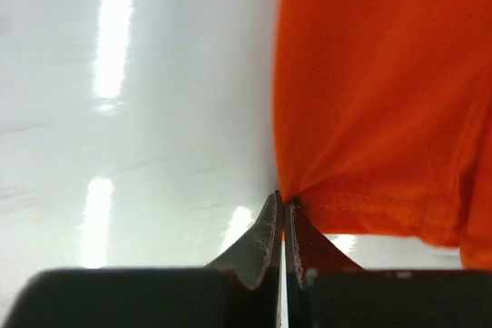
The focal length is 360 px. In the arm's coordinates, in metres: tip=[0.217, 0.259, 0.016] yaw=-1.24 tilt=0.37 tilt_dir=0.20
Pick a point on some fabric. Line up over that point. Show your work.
Fabric: pixel (428, 75)
Spot straight below the gripper: (283, 199)
Offset right in the image ≈ 0.052 m
Offset up in the image ≈ 0.054 m
Image right, in the arm's axes = (cos(yaw), sin(yaw)) = (cos(-1.24), sin(-1.24)) = (0.325, -0.946)
Image up, in the arm's axes = (-sin(yaw), cos(yaw)) = (0.946, 0.325)
Move = offset right × image right + offset up × image up = 0.052 × (0.325, -0.946) + 0.054 × (0.946, 0.325) = (0.068, -0.032) m
Goal = tip + move = (0.217, 0.259) + (0.068, -0.032) = (0.285, 0.227) m
Distance to move = √(0.068² + (-0.032)²) = 0.075 m
Lined up already (within 0.02 m)? 0.075 ≥ 0.02, so no
